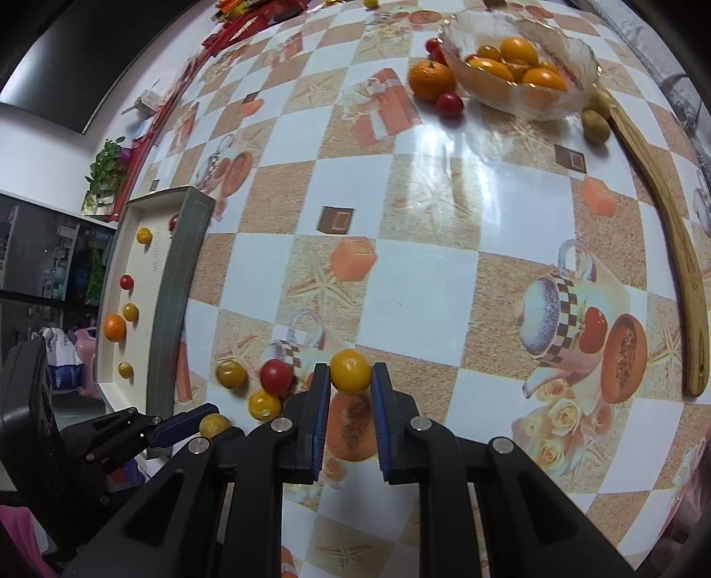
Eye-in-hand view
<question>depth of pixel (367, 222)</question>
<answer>0.172 m</answer>
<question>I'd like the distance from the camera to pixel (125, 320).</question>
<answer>0.291 m</answer>
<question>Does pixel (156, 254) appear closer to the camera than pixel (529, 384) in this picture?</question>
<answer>no</answer>
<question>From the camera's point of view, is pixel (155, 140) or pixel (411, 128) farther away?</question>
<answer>pixel (155, 140)</answer>
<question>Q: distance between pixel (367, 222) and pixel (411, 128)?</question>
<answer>0.083 m</answer>
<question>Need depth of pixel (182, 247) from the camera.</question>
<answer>0.219 m</answer>
